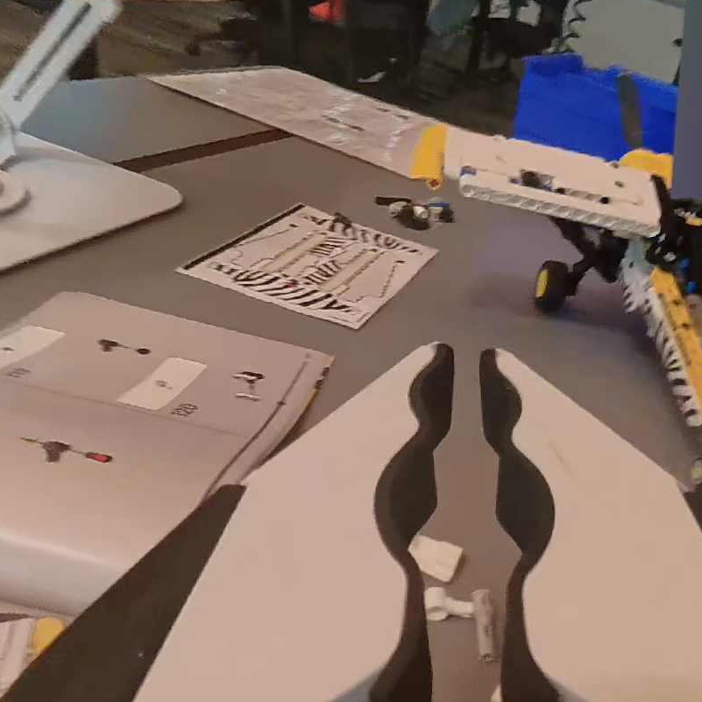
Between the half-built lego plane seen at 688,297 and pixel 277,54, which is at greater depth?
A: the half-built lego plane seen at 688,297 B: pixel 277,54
B
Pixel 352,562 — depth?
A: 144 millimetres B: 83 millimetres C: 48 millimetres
B
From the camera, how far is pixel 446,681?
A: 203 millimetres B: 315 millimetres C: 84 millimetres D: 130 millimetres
A
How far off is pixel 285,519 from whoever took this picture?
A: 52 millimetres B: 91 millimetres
B
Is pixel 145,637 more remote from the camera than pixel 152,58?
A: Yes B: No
B
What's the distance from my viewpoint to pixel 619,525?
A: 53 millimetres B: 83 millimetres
B
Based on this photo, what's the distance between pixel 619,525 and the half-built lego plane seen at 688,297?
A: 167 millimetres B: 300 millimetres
B
